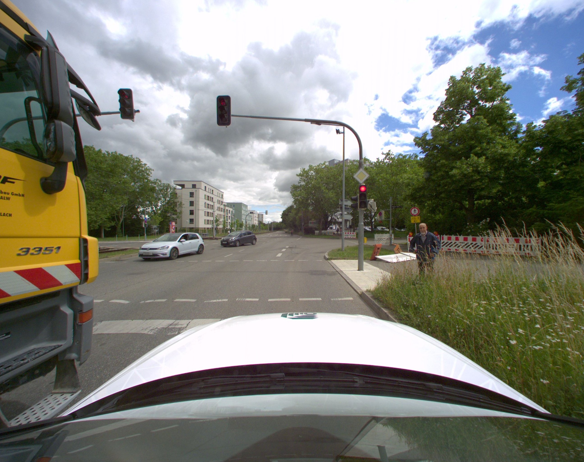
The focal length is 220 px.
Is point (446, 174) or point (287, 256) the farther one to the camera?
point (446, 174)

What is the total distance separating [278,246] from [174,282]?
12.6 meters

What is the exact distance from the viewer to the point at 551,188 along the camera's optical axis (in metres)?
12.4

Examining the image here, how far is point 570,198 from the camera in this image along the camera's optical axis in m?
11.3

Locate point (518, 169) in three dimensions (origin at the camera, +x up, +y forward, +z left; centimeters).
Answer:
(349, 1287, -1312)

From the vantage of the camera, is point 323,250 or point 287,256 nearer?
point 287,256

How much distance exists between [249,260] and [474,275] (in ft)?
29.9

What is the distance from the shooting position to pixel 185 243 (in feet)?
41.9

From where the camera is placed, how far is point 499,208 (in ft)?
49.2

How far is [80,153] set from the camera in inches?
55.1

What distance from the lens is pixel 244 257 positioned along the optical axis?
40.8 ft

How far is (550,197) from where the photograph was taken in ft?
37.8

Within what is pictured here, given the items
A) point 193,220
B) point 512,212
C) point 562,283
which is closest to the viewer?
point 562,283

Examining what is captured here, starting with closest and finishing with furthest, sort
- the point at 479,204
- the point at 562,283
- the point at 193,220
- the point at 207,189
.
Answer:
the point at 562,283 → the point at 479,204 → the point at 193,220 → the point at 207,189

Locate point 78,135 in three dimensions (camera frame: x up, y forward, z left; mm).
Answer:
(596, 1409, 1404)

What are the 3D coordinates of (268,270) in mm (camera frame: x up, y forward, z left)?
(-1532, 8332, 1072)

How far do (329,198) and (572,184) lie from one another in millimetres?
31331

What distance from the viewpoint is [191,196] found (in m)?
71.7

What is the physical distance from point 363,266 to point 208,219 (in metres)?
79.5

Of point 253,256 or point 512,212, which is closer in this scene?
point 253,256

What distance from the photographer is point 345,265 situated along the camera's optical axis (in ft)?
29.6

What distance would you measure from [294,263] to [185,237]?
7914mm

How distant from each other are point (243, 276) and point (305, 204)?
3922 centimetres
